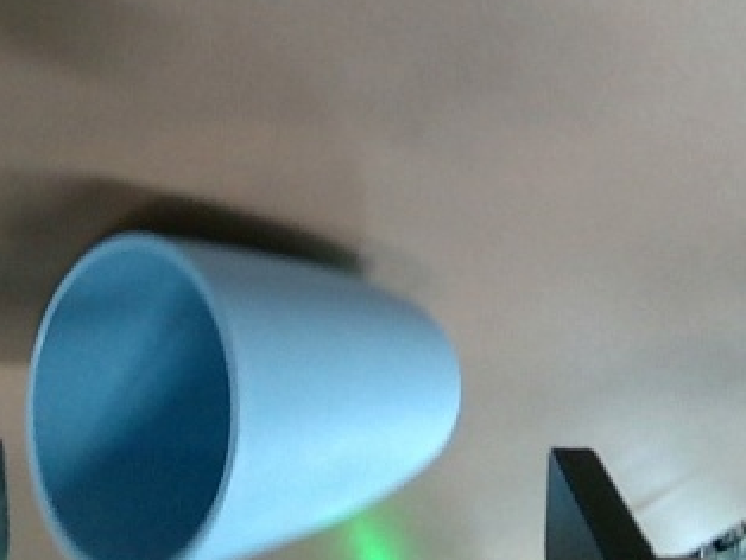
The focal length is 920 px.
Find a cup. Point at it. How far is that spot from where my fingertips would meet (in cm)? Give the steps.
Where the fingertips would meet: pixel (277, 497), depth ≈ 16.4 cm
Cup: pixel (281, 390), depth ≈ 19.8 cm
Forward = object depth − fingertip depth = 19.8 − 16.4 = 3.4 cm
Right of the fingertips ≈ -0.1 cm
Down from the fingertips ≈ -1.1 cm
Distance = √(forward² + right² + down²) = √(3.4² + (-0.1)² + (-1.1)²) = 3.6 cm
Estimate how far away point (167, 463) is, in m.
0.240
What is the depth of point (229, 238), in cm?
24.3
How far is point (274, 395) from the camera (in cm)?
19.6
